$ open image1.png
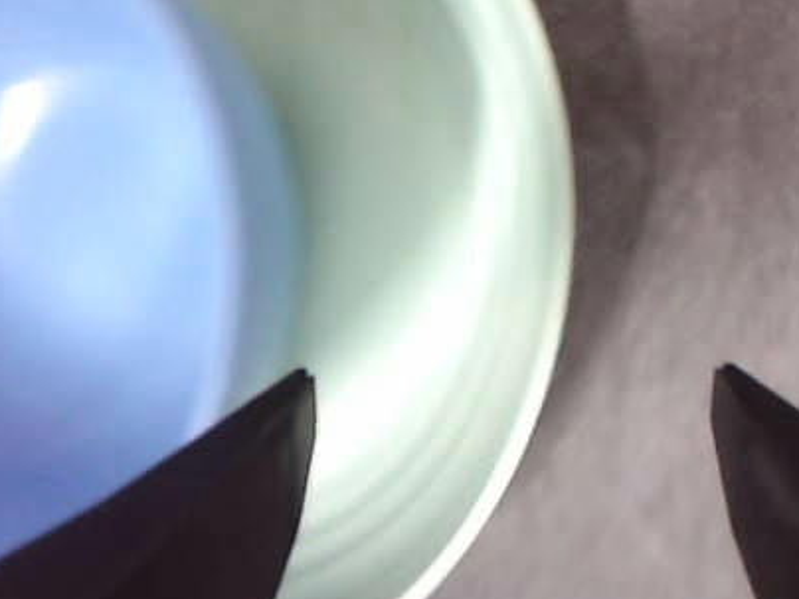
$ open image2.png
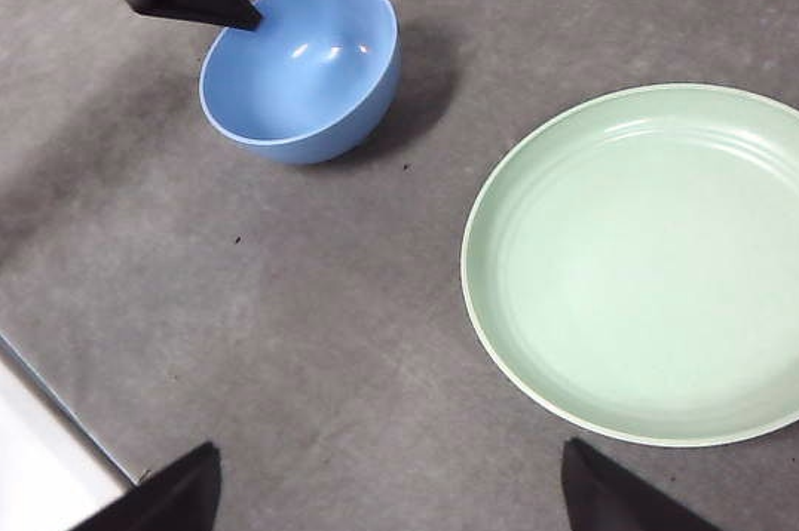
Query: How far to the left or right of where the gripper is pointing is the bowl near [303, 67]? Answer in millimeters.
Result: left by 62
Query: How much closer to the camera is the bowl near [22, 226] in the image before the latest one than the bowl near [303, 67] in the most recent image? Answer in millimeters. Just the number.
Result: 261
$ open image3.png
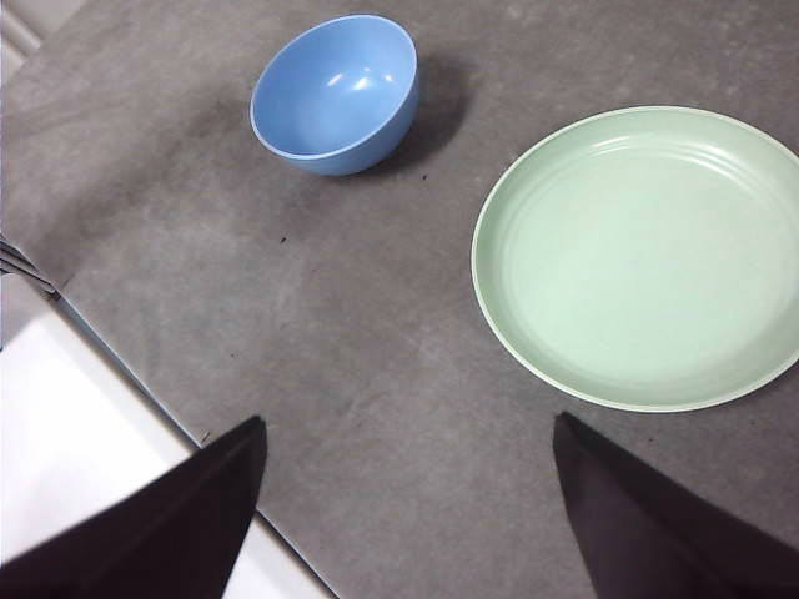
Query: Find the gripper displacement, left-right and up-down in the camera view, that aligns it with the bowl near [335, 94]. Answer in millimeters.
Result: left by 63, then up by 60
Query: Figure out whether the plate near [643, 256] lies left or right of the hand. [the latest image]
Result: right
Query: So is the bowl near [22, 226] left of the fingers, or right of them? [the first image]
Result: left
